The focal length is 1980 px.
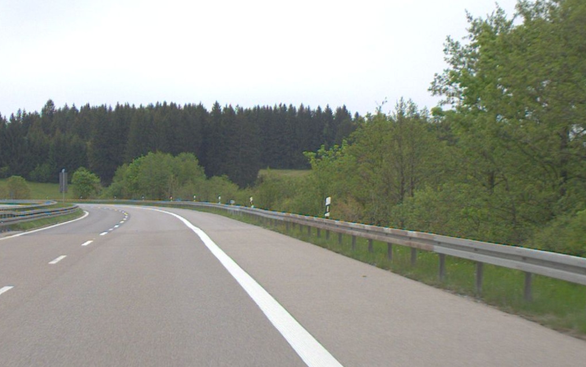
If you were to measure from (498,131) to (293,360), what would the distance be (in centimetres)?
4058

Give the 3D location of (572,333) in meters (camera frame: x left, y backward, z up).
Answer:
(-3.15, -22.47, -1.68)

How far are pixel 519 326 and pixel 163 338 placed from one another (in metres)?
4.70

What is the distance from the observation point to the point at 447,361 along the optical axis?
1827 centimetres

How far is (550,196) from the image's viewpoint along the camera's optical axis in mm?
56438

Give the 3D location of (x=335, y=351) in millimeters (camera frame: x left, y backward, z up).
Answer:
(-412, -19364, -1622)

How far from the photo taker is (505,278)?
105ft

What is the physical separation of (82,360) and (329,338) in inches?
138

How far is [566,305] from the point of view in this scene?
26135 millimetres

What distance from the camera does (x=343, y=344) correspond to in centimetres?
1995

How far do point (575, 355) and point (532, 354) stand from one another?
1.34ft

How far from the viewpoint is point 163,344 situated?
1993cm

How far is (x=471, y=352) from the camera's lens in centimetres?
1910

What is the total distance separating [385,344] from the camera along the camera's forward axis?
65.5 ft

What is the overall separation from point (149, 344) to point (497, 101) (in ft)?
160

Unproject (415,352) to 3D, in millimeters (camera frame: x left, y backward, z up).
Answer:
(-1180, -19083, -1610)

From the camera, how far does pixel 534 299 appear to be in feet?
89.2
